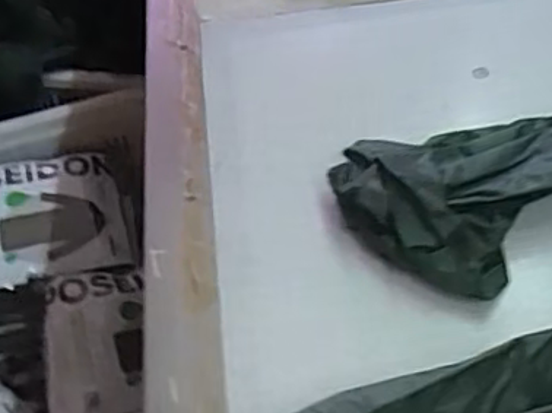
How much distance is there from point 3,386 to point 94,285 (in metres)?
0.265

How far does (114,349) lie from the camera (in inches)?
43.62

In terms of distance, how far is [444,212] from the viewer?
1.791 feet

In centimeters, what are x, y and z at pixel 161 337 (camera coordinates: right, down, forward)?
(-7.6, 8.7, 56.2)

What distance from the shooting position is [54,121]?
128.8 centimetres

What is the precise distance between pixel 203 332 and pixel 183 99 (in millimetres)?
221

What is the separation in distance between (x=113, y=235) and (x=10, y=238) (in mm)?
144

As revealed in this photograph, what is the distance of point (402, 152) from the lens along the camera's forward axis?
58.6cm

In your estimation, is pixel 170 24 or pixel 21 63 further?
pixel 21 63

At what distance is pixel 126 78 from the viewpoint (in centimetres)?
132.3

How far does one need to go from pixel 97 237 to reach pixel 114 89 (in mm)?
245

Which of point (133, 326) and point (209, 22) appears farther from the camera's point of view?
point (133, 326)

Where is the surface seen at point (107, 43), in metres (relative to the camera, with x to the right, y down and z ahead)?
(-0.279, -0.271, 1.355)

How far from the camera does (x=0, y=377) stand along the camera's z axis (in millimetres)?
1303

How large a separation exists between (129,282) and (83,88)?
0.370m

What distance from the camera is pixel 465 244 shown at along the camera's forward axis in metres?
0.541

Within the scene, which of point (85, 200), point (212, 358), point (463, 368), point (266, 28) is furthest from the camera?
point (85, 200)

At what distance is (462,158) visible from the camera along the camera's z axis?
585 millimetres

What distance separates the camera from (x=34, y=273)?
118.9cm

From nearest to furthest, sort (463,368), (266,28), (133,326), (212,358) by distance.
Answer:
(463,368), (212,358), (266,28), (133,326)

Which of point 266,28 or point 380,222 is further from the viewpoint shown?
point 266,28

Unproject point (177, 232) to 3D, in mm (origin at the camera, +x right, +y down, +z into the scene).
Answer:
(-71, 18, 600)

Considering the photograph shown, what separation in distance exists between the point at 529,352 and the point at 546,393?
0.025 meters
